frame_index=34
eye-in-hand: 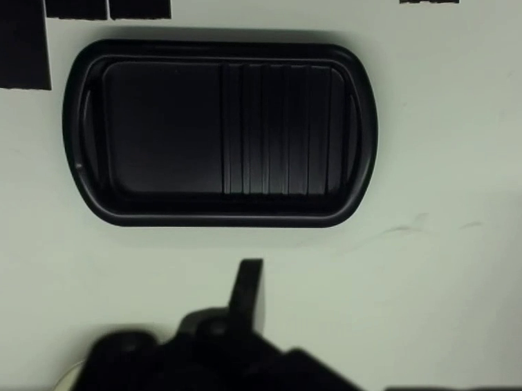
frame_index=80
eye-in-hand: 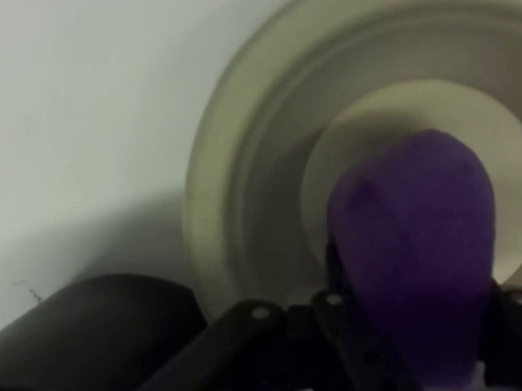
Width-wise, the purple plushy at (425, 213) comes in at 40 mm.
